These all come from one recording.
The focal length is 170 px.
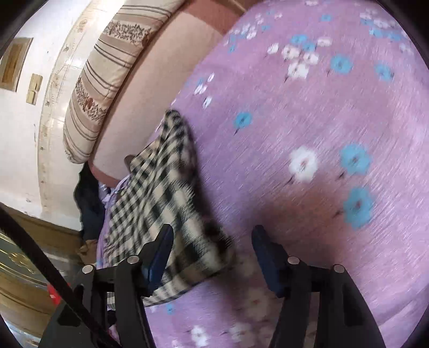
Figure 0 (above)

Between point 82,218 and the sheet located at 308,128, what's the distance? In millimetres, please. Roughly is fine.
979
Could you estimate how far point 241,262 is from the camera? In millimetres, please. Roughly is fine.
119
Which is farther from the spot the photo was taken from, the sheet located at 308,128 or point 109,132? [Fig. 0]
point 109,132
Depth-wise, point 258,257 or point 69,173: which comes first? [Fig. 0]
point 258,257
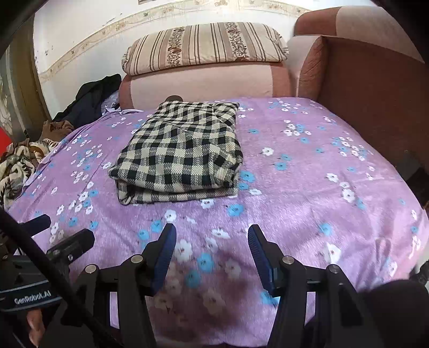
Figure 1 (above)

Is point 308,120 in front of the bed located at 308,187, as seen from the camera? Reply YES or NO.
NO
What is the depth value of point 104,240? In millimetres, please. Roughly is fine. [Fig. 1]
193
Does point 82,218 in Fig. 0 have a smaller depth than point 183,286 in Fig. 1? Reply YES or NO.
NO
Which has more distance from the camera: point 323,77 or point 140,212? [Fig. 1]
point 323,77
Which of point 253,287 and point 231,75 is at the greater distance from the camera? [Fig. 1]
point 231,75
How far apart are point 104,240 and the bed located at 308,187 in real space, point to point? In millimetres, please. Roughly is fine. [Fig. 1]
315
